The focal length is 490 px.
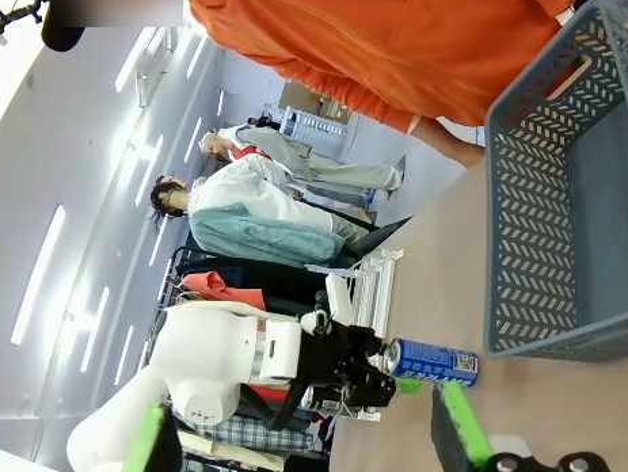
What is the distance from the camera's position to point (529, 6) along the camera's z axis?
61.9 cm

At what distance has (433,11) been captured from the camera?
0.635m

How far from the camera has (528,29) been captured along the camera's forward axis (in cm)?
64.0

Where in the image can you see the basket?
[559,225]

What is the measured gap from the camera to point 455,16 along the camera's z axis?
2.090ft

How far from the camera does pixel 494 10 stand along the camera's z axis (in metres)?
0.625
